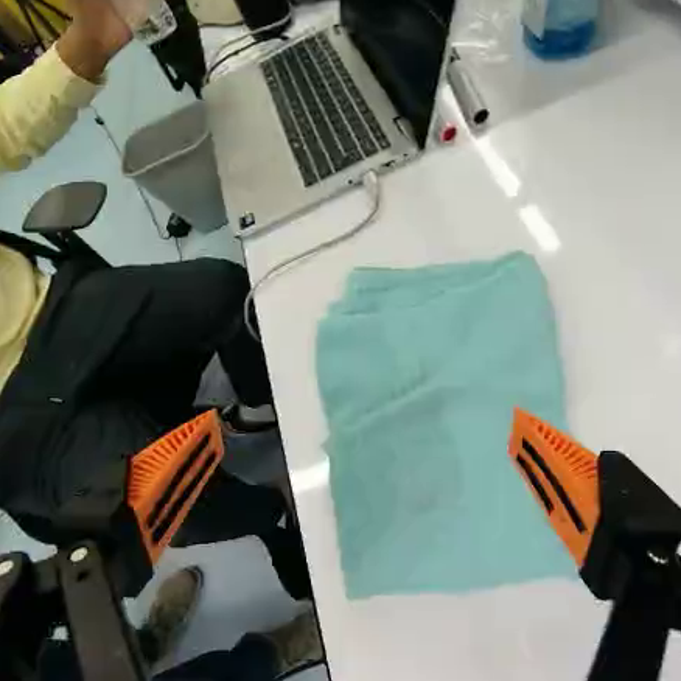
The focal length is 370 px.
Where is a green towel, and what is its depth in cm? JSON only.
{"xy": [439, 433], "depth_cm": 25.3}
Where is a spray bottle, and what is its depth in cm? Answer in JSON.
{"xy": [563, 5], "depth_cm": 35.1}
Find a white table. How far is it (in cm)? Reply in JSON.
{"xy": [674, 170], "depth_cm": 31.1}
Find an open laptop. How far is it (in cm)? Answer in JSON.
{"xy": [313, 112], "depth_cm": 45.2}
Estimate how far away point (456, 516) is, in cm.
23.7
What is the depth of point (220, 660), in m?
0.739
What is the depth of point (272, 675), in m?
0.810
